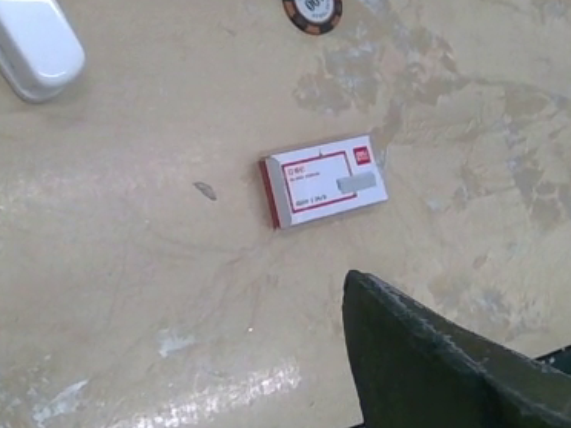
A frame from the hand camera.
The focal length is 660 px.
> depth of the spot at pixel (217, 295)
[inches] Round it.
13 inches, roughly.
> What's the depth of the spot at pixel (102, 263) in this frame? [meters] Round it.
It's about 0.31 meters away.
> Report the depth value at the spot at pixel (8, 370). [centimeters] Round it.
Approximately 29 centimeters.
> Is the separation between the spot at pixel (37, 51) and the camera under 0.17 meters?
No
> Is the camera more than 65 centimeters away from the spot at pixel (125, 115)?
No
